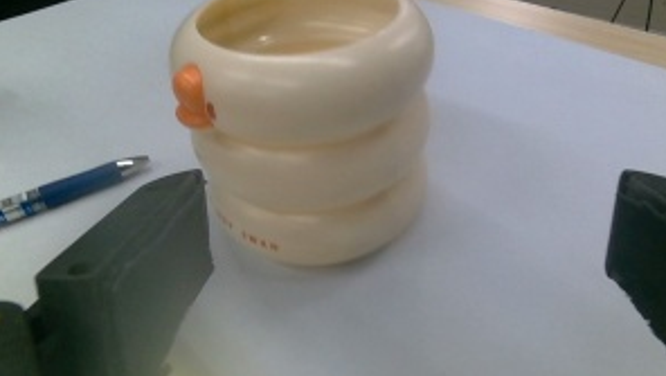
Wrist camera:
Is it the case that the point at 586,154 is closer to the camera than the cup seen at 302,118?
no
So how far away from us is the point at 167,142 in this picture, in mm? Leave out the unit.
294
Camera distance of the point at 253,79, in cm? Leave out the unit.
15.6
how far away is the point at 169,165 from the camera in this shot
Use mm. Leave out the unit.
278
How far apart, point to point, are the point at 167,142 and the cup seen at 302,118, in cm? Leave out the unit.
16.1
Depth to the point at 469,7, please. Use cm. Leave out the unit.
46.3
